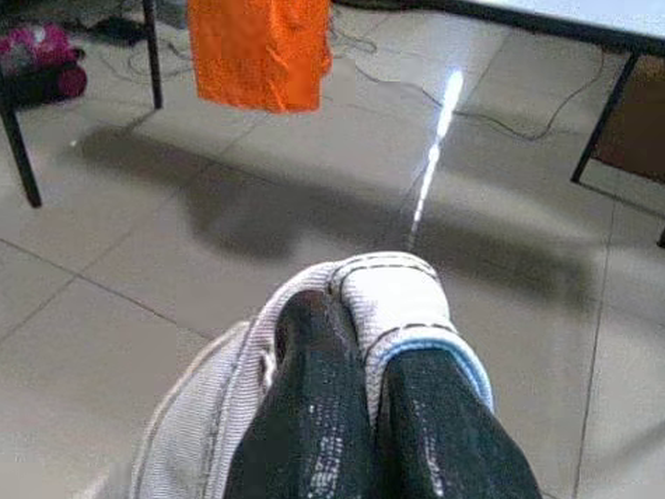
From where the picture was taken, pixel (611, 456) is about 96.6 centimeters away.
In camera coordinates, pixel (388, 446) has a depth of 6.8 centimeters.
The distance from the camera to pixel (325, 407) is 6.5 centimeters.
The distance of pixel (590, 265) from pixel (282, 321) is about 132.5 centimeters.
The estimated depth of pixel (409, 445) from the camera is 6.4 centimeters.
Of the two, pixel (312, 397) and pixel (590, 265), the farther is pixel (590, 265).
